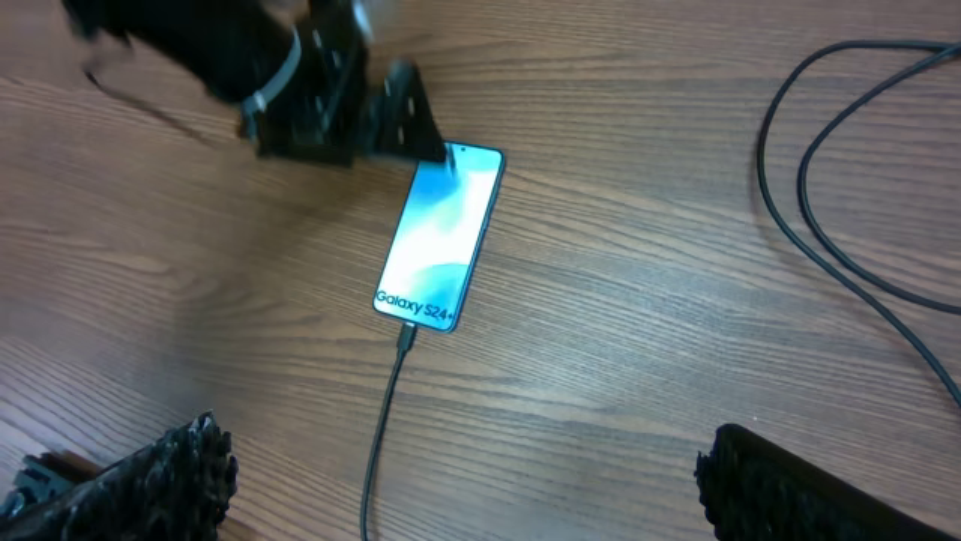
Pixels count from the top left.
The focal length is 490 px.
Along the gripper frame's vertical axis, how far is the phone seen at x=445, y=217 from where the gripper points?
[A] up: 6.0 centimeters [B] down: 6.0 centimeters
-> [B] down: 6.0 centimeters
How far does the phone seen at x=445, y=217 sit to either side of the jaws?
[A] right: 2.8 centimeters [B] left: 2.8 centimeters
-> [B] left: 2.8 centimeters
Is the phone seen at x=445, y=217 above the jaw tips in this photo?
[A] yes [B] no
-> [A] yes
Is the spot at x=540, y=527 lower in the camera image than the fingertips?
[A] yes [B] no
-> [A] yes
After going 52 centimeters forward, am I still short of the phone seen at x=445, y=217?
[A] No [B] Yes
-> [A] No
